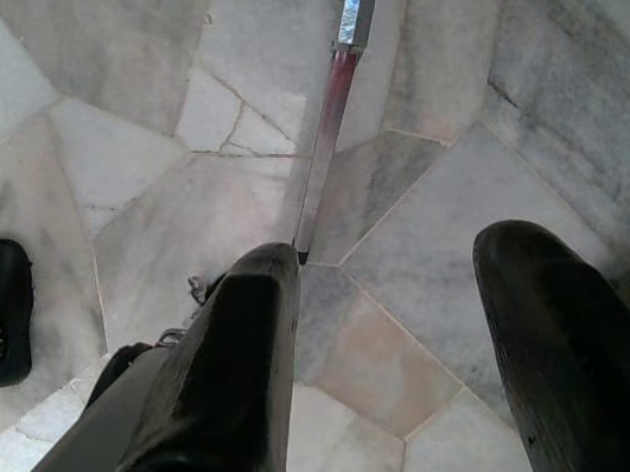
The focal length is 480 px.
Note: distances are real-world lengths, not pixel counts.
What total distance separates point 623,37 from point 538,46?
4.84 inches

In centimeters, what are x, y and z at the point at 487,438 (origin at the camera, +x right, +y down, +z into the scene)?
(24.1, 28.4, 67.0)

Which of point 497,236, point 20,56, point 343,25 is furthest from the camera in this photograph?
point 20,56

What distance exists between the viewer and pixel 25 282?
61.0 centimetres

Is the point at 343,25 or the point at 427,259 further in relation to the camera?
the point at 427,259

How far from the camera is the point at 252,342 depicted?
0.06 metres

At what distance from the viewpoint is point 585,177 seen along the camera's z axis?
0.67 m

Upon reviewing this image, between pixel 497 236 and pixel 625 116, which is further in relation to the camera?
pixel 625 116

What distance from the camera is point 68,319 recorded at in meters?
0.62

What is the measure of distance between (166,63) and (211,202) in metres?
0.19

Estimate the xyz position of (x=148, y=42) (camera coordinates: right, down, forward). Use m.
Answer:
(-0.217, -0.254, 0.624)

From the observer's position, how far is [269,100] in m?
0.64

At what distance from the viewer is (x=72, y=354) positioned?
62.5cm

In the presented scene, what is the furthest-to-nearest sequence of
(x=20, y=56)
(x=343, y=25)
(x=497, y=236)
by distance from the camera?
(x=20, y=56), (x=343, y=25), (x=497, y=236)

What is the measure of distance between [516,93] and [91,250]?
0.61 metres

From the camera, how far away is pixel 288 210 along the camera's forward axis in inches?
25.21

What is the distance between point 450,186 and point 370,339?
235 millimetres

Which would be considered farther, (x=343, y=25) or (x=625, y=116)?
(x=625, y=116)

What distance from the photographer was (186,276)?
2.080 feet

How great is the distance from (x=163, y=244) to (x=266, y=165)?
172 millimetres

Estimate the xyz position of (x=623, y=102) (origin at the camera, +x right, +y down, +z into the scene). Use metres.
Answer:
(0.430, -0.186, 0.671)

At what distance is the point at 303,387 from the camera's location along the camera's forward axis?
0.65m

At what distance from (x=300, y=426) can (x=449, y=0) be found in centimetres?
61.2
